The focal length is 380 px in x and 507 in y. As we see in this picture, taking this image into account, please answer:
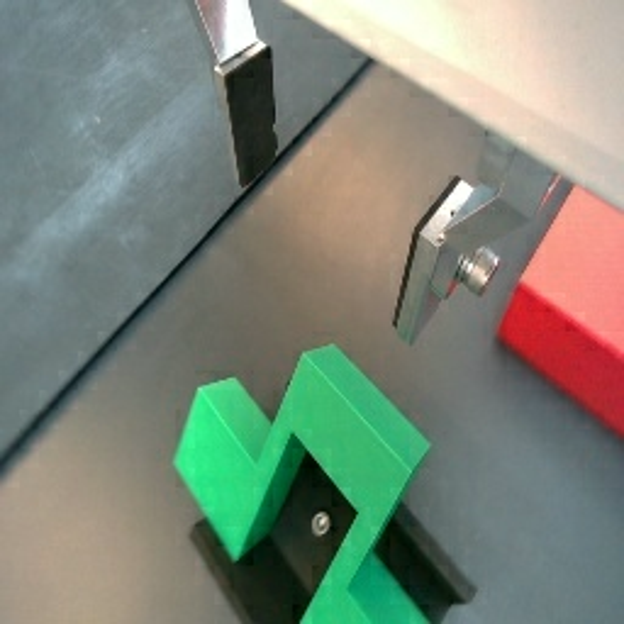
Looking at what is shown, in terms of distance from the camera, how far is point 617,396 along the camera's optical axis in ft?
0.70

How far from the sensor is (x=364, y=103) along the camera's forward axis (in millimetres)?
373

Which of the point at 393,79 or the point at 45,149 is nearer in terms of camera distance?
the point at 45,149

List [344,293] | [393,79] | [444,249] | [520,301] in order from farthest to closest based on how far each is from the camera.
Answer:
[393,79] > [344,293] > [520,301] > [444,249]

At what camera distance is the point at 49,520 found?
25.8cm

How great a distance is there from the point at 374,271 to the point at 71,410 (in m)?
0.25

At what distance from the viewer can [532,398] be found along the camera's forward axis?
0.25m

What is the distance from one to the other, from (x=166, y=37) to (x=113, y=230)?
128 millimetres

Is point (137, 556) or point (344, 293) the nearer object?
point (137, 556)

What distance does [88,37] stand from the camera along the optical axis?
0.950ft

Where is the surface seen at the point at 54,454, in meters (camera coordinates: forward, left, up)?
(0.276, 0.183, -0.079)

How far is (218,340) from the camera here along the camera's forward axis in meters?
0.29

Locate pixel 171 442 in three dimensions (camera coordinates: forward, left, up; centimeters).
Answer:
(26.7, 9.4, -6.9)

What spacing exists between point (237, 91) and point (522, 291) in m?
0.18

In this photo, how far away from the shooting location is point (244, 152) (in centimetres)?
16.4

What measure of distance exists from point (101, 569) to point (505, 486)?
25.7 centimetres

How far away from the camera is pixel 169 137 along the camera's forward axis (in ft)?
1.03

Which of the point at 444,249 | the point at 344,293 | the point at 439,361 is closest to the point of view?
the point at 444,249

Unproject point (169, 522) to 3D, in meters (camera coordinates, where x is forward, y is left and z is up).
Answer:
(0.247, 0.089, -0.104)

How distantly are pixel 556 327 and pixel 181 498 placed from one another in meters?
0.25

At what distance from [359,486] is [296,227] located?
199 mm

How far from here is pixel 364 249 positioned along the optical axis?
12.12 inches

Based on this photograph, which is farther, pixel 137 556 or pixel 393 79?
pixel 393 79
